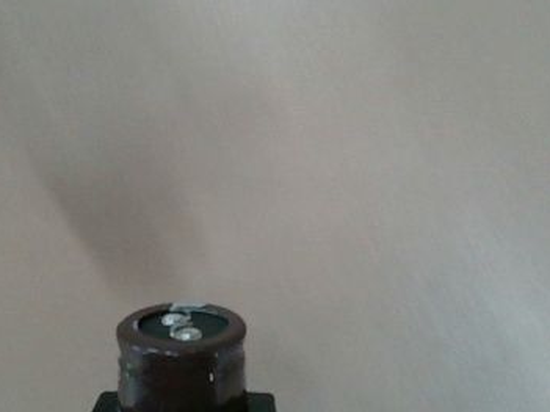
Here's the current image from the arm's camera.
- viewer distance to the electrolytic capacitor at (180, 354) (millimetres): 124
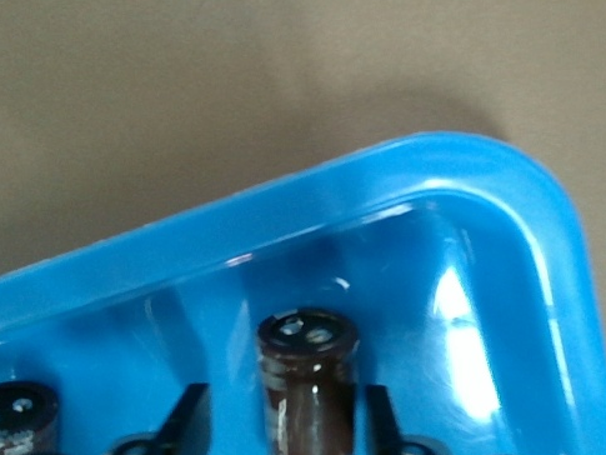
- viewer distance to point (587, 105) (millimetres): 132
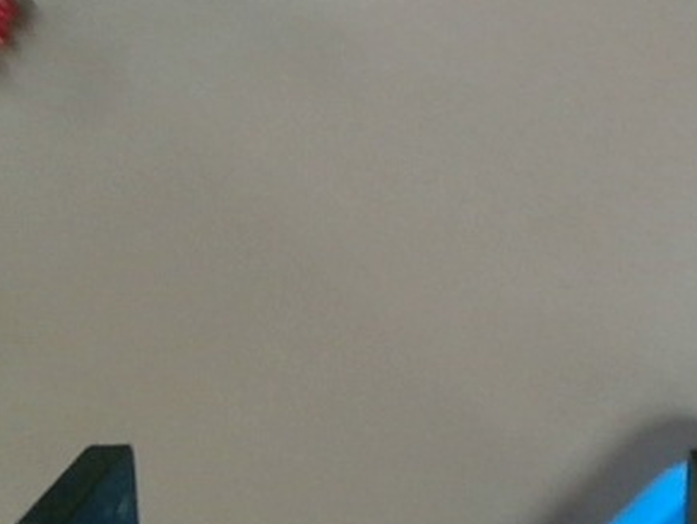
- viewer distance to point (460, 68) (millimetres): 433
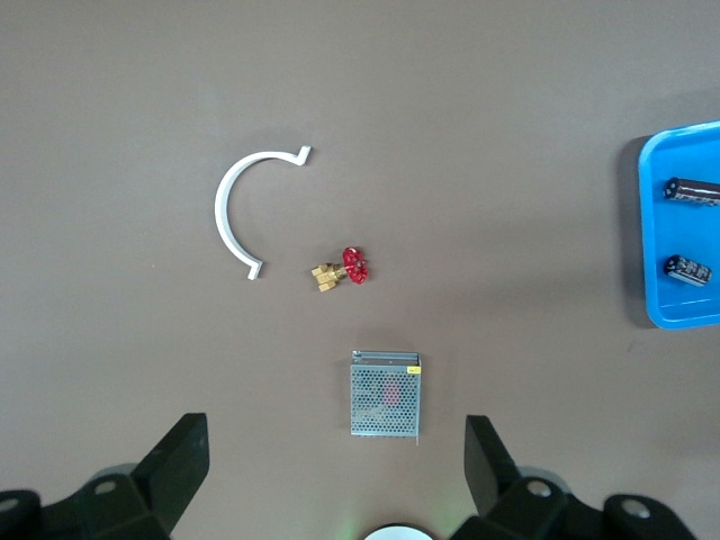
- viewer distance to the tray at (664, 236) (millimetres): 591
